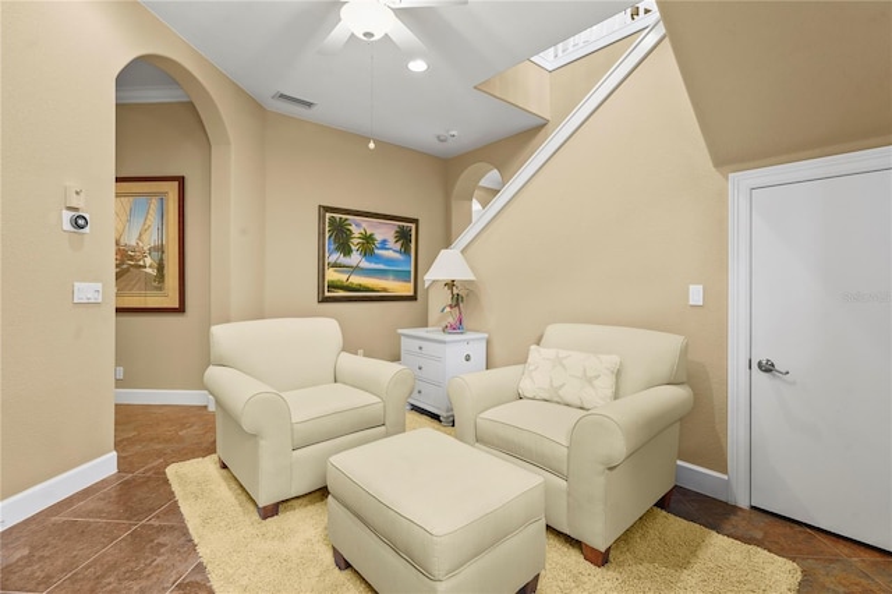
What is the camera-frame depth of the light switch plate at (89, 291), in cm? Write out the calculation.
Edge pixels: (73, 293), (102, 293)
Actual size across the line of sight ~ 16.7 cm
Size in the image = 102 - 73 = 29 px
Focal length ~ 410 px
Distance from the camera = focal length * actual size / size in the image = 410 * 16.7 / 29 = 236.1 cm
